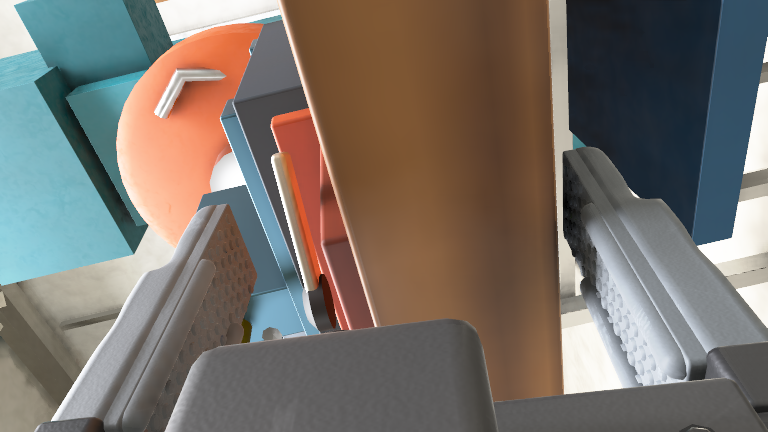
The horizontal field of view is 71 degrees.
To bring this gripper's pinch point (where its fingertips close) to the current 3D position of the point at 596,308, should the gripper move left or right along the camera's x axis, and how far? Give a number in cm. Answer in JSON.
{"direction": "right", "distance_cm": 4.6}

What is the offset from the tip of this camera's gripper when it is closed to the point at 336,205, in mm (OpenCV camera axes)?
(-20, -4, 18)

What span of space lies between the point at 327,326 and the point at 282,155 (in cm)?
6.0

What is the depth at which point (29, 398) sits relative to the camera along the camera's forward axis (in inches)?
229.63

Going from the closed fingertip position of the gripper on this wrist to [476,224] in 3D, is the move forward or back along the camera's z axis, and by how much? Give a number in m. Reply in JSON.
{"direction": "back", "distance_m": 0.033}

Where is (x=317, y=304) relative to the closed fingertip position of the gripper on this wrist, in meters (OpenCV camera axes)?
(-0.027, 0.029, 0.023)

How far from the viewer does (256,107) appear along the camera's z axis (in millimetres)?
330

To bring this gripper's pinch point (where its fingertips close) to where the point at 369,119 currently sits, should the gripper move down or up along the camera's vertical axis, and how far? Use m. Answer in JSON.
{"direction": "up", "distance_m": 0.020}

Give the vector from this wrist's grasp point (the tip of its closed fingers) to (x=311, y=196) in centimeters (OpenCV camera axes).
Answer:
(-4.1, -1.1, 11.6)

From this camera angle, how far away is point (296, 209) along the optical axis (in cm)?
17.9

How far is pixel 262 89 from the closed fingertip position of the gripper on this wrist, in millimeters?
210

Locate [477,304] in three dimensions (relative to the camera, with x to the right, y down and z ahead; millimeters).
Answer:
(24, 23, 139)

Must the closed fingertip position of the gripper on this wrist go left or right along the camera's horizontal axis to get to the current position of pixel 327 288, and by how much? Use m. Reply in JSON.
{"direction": "left", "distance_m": 0.025}

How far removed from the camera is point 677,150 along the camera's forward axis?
0.605 m

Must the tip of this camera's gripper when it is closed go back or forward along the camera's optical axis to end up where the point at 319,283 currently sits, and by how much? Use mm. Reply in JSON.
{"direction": "forward", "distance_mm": 26}

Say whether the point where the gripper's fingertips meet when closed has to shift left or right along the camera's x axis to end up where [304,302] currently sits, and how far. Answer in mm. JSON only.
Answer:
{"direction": "left", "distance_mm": 32}

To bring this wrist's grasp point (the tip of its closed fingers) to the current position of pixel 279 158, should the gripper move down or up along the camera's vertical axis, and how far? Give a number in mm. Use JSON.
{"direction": "up", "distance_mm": 19}

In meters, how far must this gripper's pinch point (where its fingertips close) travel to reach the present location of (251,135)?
0.208
